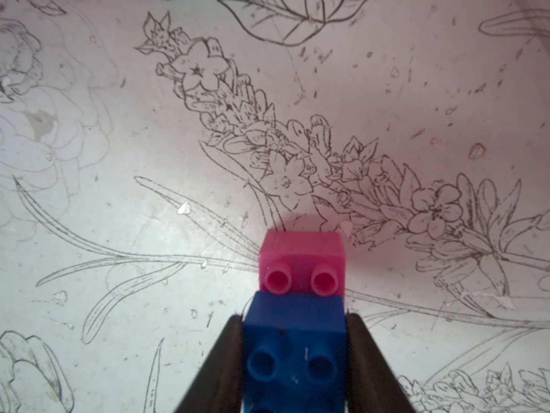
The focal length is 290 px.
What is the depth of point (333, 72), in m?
0.11
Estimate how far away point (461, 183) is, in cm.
11.7
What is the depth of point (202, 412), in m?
0.06
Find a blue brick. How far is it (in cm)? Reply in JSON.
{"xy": [296, 362], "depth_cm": 8.5}
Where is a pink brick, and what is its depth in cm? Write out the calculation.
Location: (301, 259)
Endpoints: (258, 261), (345, 265)
Size in the image = sqrt((345 - 258)^2 + (265 - 261)^2) = 87 px
Actual size ≈ 3.1 cm
Distance = focal length * actual size / size in the image = 290 * 3.1 / 87 = 10.3 cm
